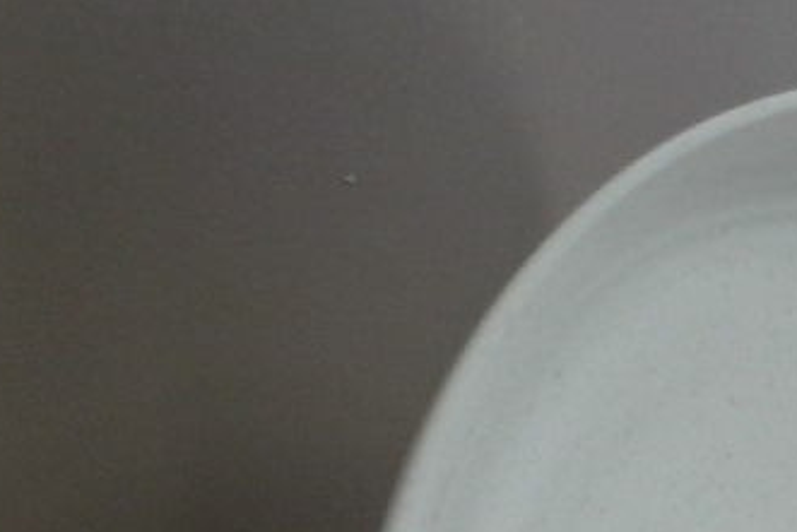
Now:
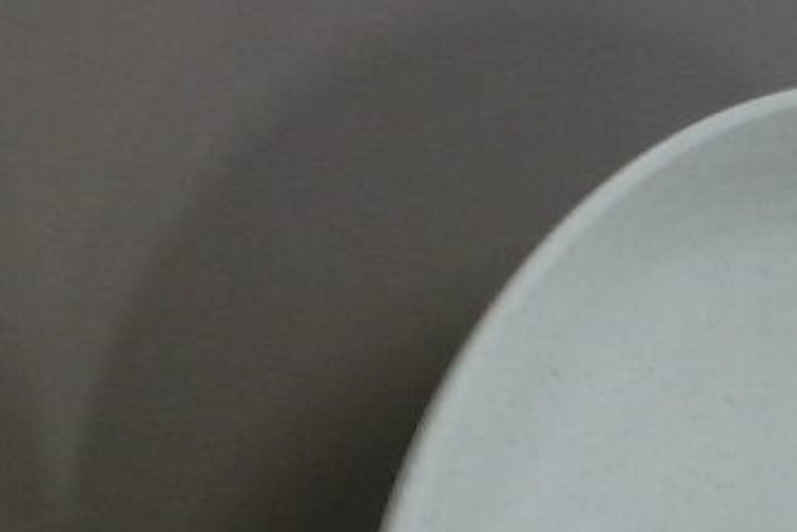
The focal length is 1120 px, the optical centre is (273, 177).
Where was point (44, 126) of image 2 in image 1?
hidden
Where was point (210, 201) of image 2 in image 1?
out of view
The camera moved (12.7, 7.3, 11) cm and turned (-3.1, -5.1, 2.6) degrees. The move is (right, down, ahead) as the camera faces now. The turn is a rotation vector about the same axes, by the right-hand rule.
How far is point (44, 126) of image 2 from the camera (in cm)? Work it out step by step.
Same point in image 1: hidden, so can't triangulate
Estimated depth ≈ 17.5 cm
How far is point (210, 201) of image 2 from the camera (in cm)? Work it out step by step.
Same point in image 1: out of view, so can't triangulate
Estimated depth ≈ 18.4 cm
